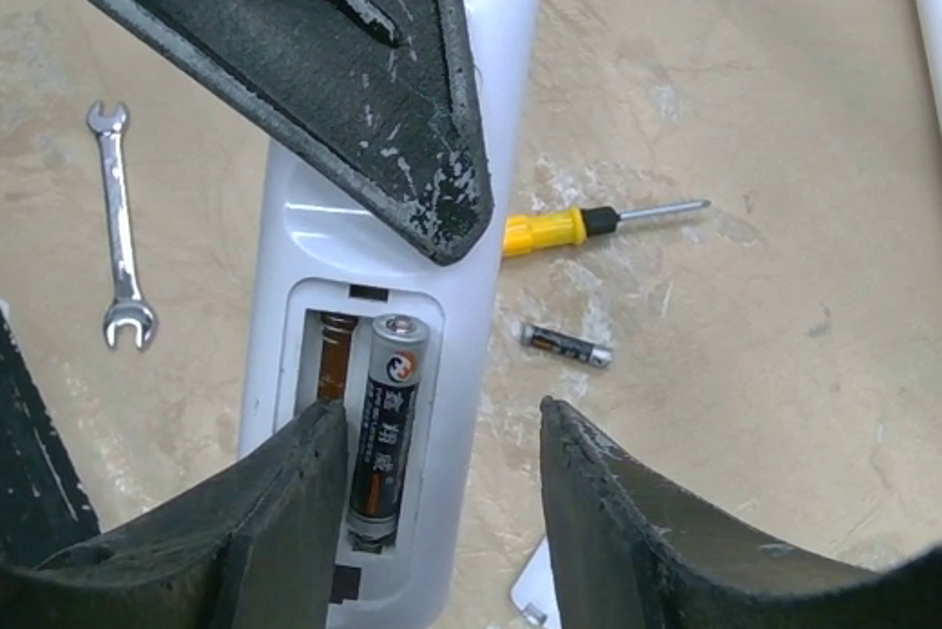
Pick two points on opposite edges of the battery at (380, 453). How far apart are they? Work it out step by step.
True size ≈ 4.5 cm
Edge pixels: (365, 548), (403, 315)
Apparent size = √((403 − 365)² + (548 − 315)²) = 236 px
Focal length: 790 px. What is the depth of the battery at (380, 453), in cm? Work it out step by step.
Distance from the camera = focal length × true size / apparent size = 790 × 4.5 / 236 = 15.1 cm
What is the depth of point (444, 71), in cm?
12.2
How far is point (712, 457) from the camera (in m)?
0.359
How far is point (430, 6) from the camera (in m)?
0.120
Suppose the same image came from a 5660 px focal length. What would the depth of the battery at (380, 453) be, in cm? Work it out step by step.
Distance from the camera = focal length × true size / apparent size = 5660 × 4.5 / 236 = 107.9 cm
